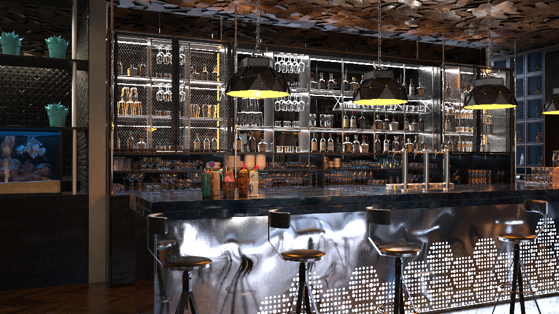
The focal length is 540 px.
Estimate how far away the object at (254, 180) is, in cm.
455.9
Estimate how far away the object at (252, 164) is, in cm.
757.6
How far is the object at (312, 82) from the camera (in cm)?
810.6
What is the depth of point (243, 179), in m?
4.612
